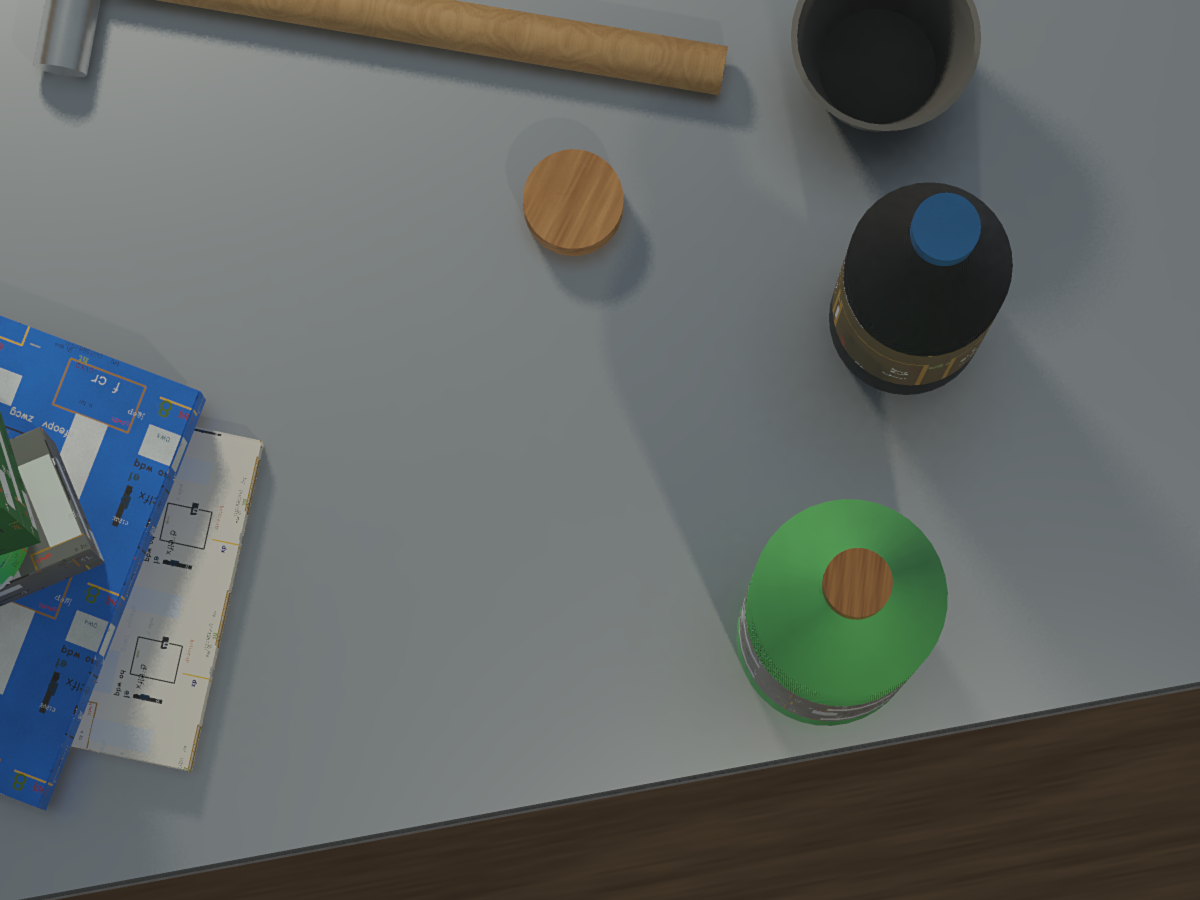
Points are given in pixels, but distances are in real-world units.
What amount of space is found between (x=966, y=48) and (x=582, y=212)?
0.204 meters

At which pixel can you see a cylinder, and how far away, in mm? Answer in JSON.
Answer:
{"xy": [573, 202], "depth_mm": 2632}

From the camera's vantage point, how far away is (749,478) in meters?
2.643

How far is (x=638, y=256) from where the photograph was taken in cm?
265.5

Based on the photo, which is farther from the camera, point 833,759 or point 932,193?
point 833,759

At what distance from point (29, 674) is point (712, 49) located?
1.483 ft

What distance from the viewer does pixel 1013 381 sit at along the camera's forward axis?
8.689ft

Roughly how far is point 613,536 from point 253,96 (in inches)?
11.09

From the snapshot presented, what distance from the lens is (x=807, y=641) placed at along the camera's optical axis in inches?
93.47

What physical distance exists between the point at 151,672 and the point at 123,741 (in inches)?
1.42

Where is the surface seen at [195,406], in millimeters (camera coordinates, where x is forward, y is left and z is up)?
(2595, 195, 21)

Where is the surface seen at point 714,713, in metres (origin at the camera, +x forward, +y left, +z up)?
(2.630, -0.056, -0.129)

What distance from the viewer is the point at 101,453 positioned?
259.0 cm

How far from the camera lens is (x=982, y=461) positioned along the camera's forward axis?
2644 millimetres

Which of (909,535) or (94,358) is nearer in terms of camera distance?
(909,535)

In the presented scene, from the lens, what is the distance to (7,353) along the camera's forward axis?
2.595m

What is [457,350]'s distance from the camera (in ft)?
8.693

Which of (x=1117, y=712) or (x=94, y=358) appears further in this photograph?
(x=1117, y=712)
